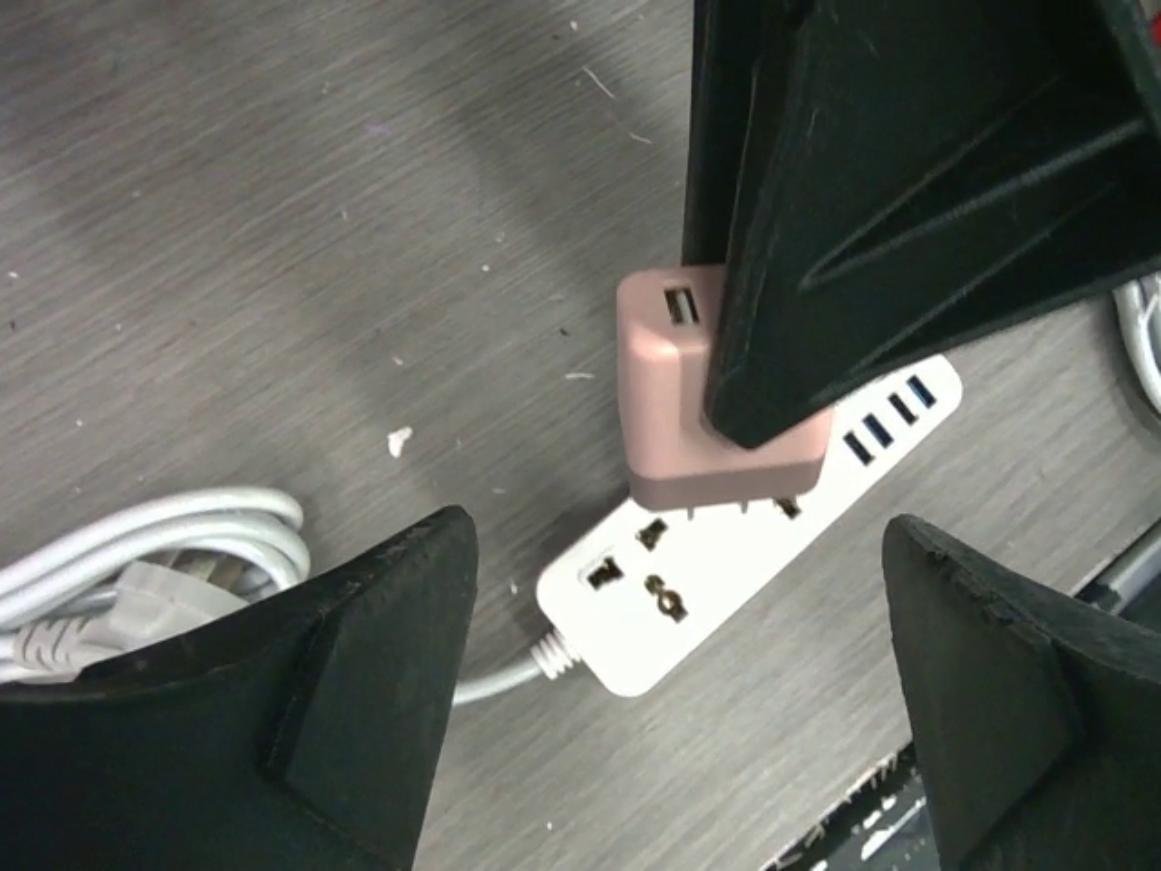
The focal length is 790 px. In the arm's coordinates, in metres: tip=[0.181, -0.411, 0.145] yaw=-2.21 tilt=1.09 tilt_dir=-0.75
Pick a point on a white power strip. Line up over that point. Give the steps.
White power strip: at (661, 572)
Where the gripper would land: (620, 562)
Error right in the picture ≈ 0.012 m
Error up in the picture ≈ -0.003 m
Picture right, in the arm's axes = (cos(yaw), sin(yaw)) = (cos(-2.21), sin(-2.21)) = (-0.597, -0.803)
Picture up, in the arm's axes = (-sin(yaw), cos(yaw)) = (0.803, -0.597)
Move = error right · picture right + error up · picture up = 0.012 · (-0.597, -0.803) + (-0.003) · (0.803, -0.597) = (-0.010, -0.008) m
Goal = tip + move = (0.181, -0.411) + (-0.010, -0.008) = (0.171, -0.419) m
Length of the move = √((-0.010)² + (-0.008)²) = 0.013 m
Already lined up (within 0.02 m)? 0.013 < 0.02, so yes
